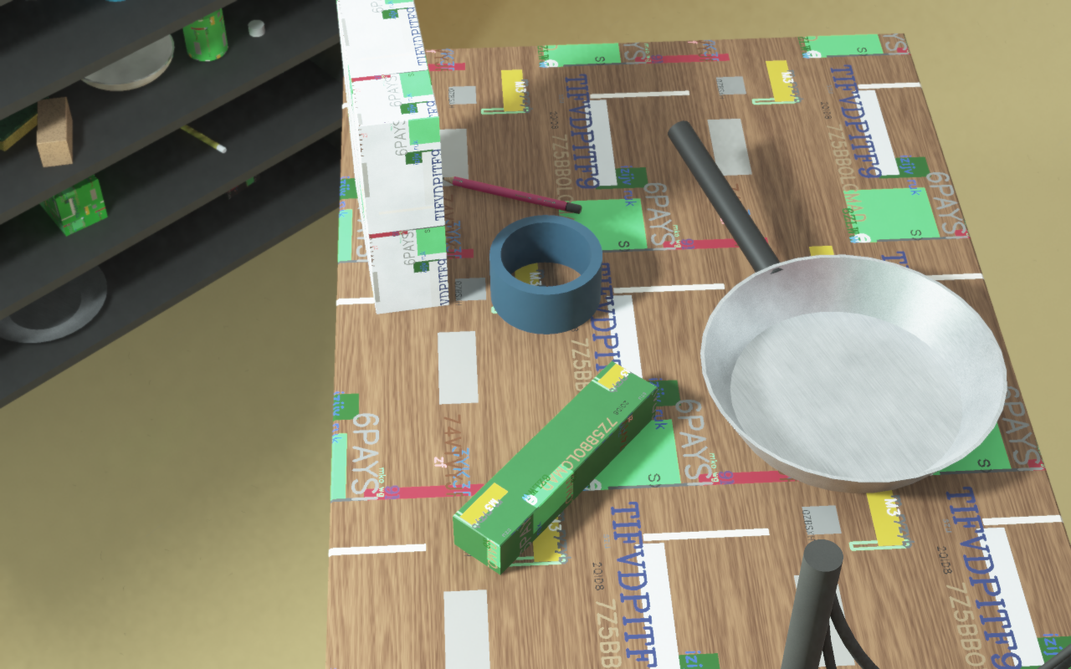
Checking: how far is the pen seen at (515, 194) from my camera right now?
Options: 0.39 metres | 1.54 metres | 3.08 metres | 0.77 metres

1.54 metres

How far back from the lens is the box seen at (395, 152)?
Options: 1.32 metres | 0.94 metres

1.32 metres

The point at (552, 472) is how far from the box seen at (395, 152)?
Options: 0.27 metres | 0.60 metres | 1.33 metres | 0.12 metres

0.27 metres

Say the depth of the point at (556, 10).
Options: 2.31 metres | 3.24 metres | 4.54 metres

3.24 metres

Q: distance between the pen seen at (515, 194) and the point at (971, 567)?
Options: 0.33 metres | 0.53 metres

0.53 metres

